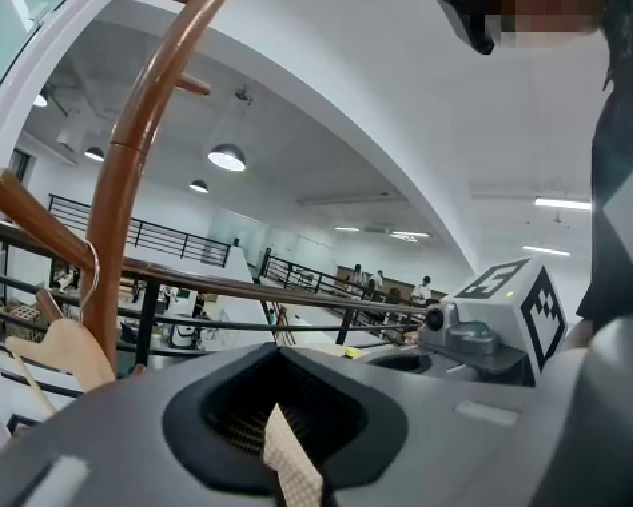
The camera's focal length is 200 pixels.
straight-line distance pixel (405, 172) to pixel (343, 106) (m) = 0.90
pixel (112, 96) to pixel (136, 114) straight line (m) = 5.63
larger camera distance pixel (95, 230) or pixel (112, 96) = pixel (112, 96)
